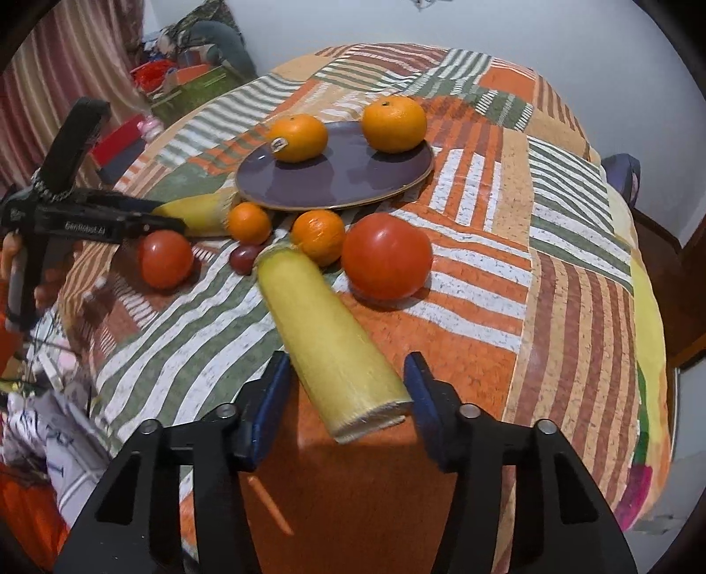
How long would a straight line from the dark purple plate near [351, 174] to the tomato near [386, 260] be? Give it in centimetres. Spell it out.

fourteen centimetres

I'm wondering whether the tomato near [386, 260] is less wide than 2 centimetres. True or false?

false

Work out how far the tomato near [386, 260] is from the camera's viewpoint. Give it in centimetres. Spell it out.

fourteen centimetres

